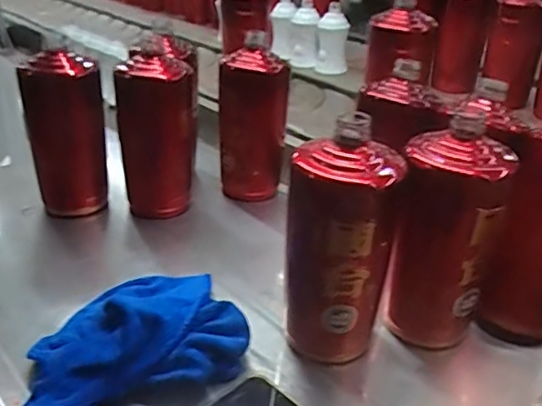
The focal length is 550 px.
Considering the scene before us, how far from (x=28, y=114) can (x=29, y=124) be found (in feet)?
0.107

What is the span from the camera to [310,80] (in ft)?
2.992

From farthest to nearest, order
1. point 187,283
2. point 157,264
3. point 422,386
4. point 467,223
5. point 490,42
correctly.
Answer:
point 490,42, point 157,264, point 187,283, point 422,386, point 467,223

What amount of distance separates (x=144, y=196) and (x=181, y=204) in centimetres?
4.4

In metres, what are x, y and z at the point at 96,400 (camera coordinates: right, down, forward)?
(-0.124, 0.140, 0.389)

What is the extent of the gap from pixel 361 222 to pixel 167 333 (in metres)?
0.164

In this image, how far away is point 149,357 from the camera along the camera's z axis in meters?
0.401

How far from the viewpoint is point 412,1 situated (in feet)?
2.082

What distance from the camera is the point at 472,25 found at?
0.847 metres

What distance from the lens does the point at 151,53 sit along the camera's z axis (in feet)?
1.847

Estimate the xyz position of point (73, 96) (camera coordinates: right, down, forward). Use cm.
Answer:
(-21.0, -11.3, 58.5)

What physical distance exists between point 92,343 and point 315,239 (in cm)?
18.1

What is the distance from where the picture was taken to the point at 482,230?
400mm

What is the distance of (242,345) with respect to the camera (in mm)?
429

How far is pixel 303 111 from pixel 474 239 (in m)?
0.481

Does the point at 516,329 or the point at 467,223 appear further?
the point at 516,329

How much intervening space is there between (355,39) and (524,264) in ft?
1.849

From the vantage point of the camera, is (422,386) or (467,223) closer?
(467,223)

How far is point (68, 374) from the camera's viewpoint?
387mm

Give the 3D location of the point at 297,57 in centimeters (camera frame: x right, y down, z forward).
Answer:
(4.6, -25.2, 95.4)

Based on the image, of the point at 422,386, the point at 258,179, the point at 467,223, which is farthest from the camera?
the point at 258,179

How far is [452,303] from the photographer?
1.427ft

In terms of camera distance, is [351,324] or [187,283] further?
[187,283]
